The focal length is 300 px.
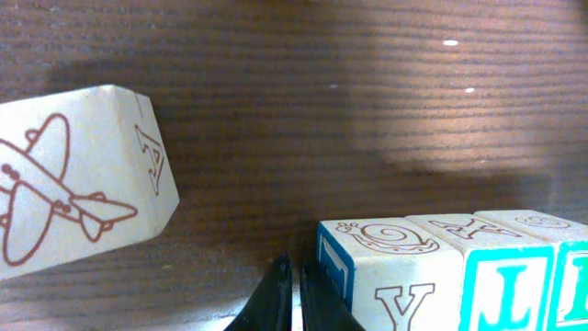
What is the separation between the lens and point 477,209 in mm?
111

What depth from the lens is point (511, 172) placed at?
112 mm

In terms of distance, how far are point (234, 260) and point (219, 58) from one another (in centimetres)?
6.1

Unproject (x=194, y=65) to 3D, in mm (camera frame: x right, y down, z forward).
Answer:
(-29, -28, 83)

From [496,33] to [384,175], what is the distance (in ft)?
0.209

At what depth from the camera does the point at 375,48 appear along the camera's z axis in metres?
0.094

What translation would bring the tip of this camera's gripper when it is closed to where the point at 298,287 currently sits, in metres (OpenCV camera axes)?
(0.002, 0.007, 0.004)

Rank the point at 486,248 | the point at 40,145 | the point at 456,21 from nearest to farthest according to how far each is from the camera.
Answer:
1. the point at 40,145
2. the point at 486,248
3. the point at 456,21

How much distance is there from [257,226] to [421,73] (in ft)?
0.241

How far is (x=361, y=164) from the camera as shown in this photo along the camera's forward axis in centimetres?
9.8

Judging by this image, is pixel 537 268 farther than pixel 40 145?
Yes

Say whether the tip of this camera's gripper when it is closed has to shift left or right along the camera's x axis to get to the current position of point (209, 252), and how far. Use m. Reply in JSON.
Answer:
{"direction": "left", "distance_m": 0.026}

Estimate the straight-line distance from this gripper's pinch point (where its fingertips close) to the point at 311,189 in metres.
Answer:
0.027

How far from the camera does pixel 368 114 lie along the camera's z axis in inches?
3.81

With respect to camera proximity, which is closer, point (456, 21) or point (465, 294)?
point (465, 294)

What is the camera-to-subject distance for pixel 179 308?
0.301ft

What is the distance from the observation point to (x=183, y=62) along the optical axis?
0.271 ft

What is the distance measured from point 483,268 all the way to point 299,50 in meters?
0.079

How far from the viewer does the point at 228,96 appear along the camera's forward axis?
0.086 m

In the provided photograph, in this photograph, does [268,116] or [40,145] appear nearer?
[40,145]

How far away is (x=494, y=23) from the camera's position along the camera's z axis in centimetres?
10.2

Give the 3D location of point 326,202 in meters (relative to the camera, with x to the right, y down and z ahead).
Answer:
(0.010, 0.012, 0.098)

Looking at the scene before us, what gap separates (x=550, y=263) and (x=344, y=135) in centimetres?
6.7

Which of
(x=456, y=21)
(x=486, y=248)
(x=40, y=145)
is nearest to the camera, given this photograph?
(x=40, y=145)

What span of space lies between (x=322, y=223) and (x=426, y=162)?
1.69 inches

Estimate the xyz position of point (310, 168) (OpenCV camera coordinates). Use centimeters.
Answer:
(0.4, 0.1, 9.5)
